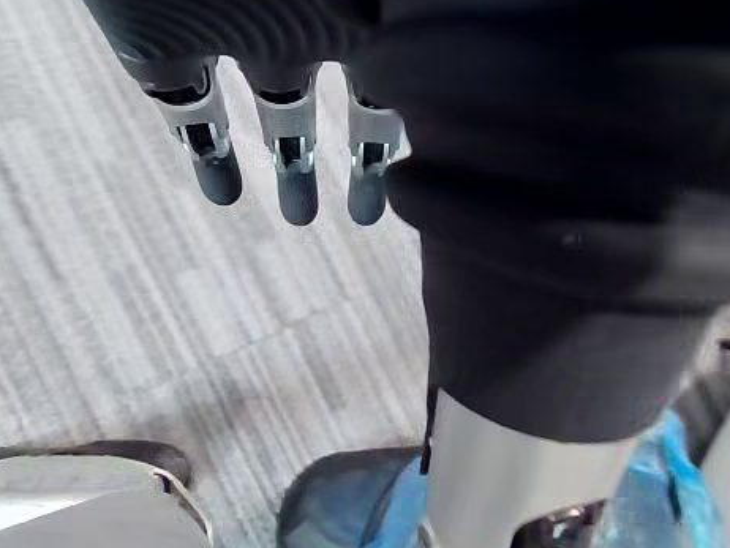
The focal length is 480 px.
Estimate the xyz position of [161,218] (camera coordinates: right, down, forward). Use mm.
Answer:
(-224, -61, 545)

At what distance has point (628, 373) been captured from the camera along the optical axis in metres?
0.061

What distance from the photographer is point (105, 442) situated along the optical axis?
474 millimetres

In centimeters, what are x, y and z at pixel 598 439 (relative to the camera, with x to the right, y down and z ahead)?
(3.3, 2.3, 6.5)

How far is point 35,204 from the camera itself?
506 millimetres

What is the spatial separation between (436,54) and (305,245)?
558 millimetres

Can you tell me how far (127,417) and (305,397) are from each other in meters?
0.181

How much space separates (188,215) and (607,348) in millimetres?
554

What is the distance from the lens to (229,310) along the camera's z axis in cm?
54.9

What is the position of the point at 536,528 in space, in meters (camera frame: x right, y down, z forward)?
(0.027, 0.040, 0.073)

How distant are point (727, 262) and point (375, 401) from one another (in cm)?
56.2

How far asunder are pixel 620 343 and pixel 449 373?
2.4 centimetres

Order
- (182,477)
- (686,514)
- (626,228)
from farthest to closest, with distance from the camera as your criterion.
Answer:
1. (182,477)
2. (686,514)
3. (626,228)

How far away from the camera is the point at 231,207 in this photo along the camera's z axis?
0.579 metres

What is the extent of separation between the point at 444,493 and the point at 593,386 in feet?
0.108

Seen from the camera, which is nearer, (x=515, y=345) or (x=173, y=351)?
(x=515, y=345)

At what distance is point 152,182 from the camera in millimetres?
552

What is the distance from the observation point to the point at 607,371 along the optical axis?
61 millimetres

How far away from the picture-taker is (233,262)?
563mm

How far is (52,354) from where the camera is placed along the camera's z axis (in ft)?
1.570

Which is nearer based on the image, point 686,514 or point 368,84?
point 368,84

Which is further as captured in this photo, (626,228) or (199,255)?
(199,255)

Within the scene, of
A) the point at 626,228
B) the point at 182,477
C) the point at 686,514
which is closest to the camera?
the point at 626,228
